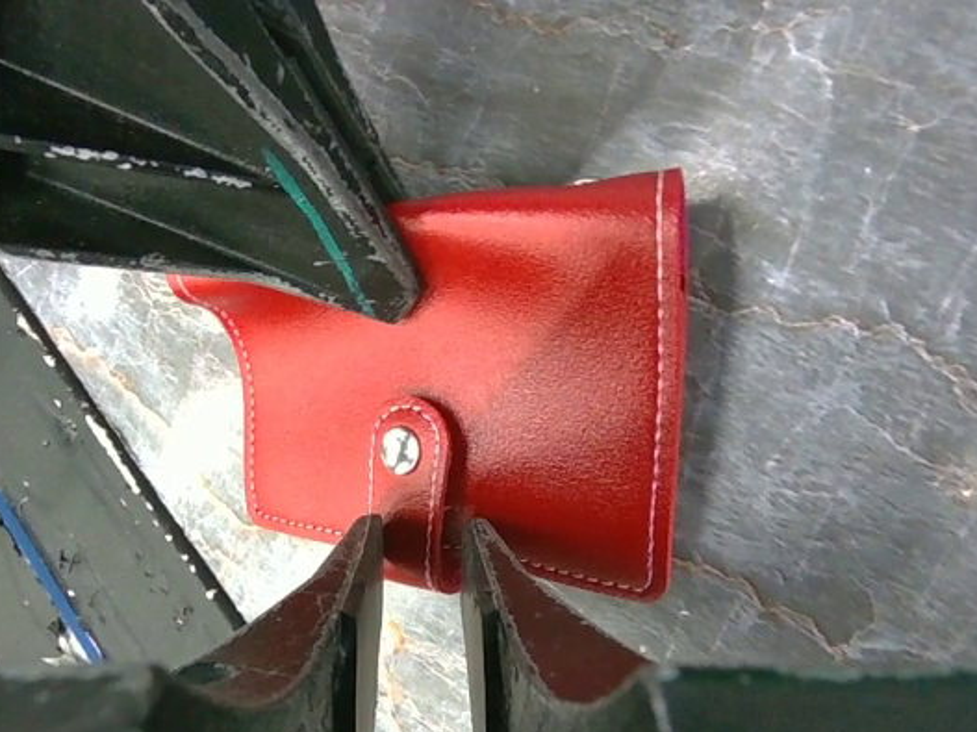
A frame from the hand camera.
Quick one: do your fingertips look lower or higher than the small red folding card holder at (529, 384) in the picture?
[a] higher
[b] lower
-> b
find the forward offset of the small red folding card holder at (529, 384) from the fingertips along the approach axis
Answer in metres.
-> 0.012 metres.
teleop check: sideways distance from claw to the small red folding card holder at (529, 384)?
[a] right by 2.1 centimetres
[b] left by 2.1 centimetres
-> a
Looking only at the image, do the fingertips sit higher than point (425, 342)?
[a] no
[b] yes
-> a
